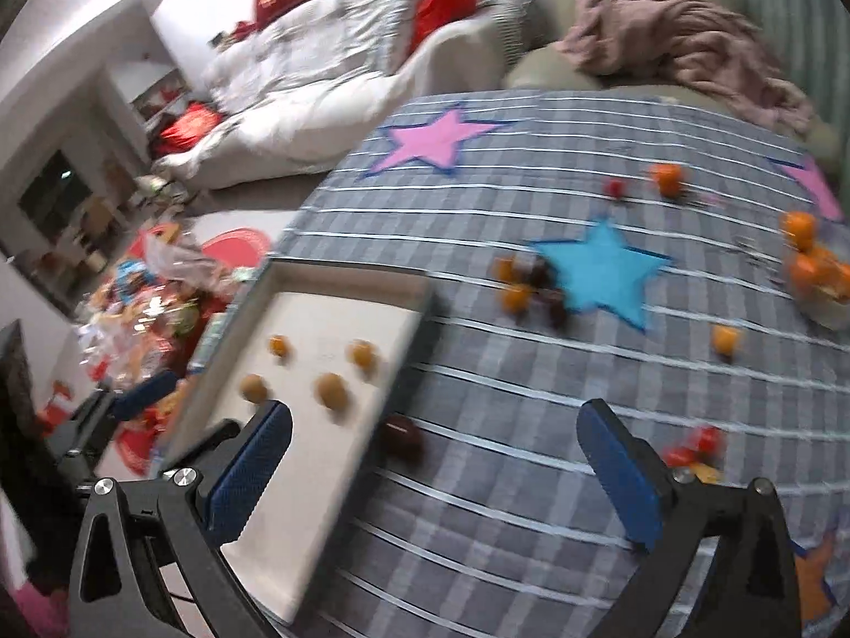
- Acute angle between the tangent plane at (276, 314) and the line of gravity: 89 deg
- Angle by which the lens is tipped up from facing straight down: 37 deg
